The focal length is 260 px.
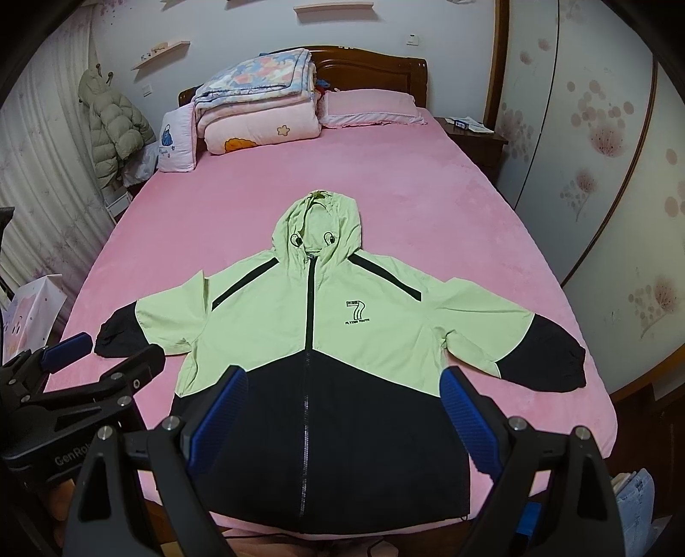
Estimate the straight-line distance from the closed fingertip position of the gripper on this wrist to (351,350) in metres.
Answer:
0.383

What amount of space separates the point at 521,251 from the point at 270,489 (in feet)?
2.811

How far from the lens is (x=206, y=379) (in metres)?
0.457

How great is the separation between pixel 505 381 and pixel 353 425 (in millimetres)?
311

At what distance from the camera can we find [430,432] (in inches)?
15.27

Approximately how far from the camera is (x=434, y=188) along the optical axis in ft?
2.790

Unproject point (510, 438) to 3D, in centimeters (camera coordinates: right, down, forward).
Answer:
(5.7, 4.9, 6.7)

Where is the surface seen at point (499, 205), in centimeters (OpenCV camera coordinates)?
(55.9, -32.1, 78.9)

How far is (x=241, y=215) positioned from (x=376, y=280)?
521 millimetres

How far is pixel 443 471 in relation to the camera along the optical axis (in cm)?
34.3

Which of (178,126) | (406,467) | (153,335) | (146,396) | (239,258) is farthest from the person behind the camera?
(178,126)

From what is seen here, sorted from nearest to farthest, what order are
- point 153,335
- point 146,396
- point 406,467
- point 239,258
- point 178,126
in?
point 406,467
point 146,396
point 153,335
point 239,258
point 178,126

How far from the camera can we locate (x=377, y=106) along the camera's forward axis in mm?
1252

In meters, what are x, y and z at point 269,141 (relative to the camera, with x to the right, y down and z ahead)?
(-0.387, -0.787, 1.151)

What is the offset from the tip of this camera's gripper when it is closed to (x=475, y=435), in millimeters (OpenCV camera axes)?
(48, 16, -50)

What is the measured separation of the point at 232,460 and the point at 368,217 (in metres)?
0.702

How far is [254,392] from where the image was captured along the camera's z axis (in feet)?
1.468

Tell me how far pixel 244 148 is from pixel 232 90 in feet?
1.118

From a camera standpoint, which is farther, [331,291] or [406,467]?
[331,291]

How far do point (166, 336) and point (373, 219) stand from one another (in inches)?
25.42

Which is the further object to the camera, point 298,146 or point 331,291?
point 298,146

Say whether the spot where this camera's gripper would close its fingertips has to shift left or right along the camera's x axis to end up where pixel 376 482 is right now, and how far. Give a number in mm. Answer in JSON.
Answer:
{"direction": "right", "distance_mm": 50}

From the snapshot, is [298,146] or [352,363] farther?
[298,146]

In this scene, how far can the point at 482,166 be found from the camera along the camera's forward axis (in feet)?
5.126

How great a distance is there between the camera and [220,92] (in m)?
0.903

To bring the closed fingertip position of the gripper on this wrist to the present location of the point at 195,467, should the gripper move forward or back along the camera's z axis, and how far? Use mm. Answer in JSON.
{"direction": "back", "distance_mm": 69}

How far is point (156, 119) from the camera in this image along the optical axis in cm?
131.7
